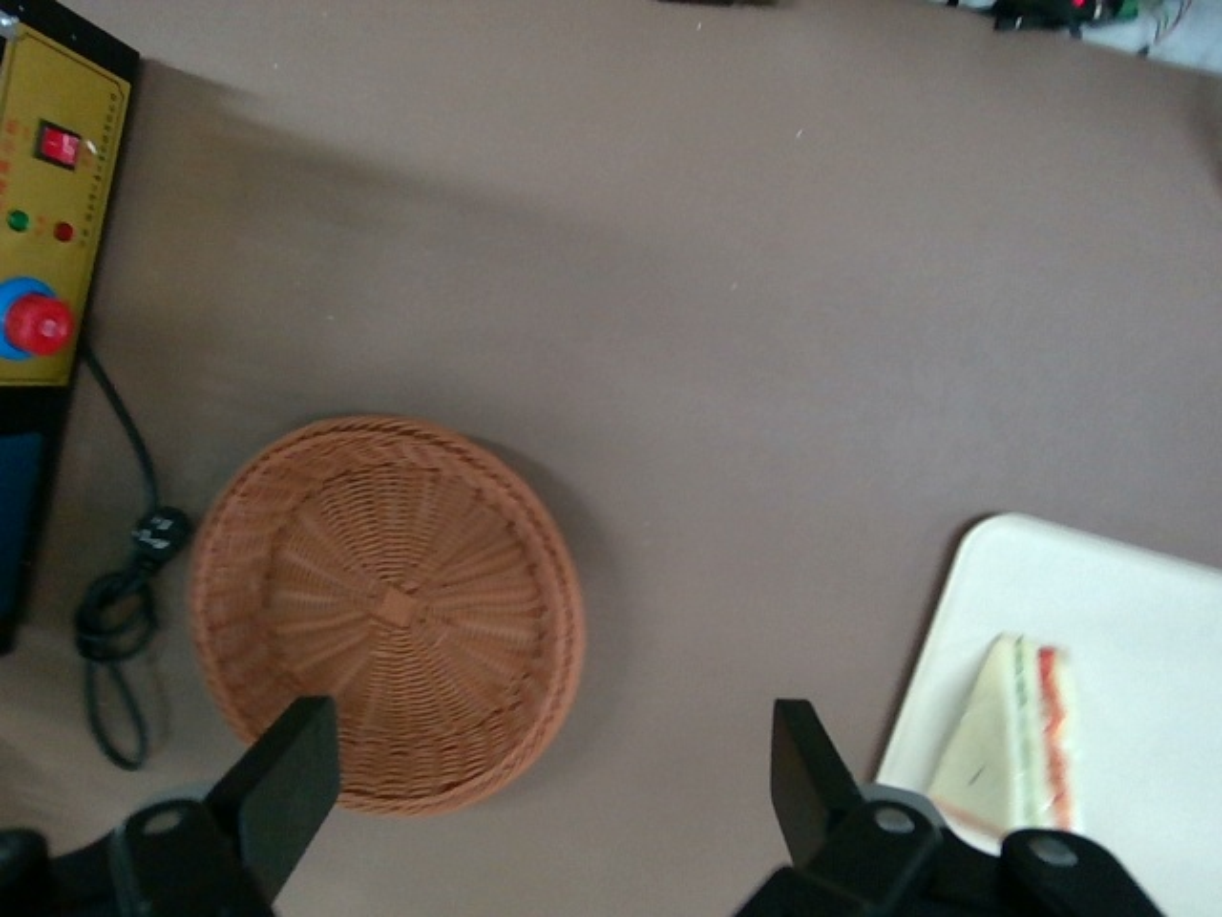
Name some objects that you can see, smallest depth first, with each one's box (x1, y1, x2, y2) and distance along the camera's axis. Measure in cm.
- yellow control box: [0, 25, 132, 386]; 48.9 cm
- white tray: [878, 514, 1222, 917]; 52.8 cm
- round wicker basket: [191, 416, 584, 814]; 55.8 cm

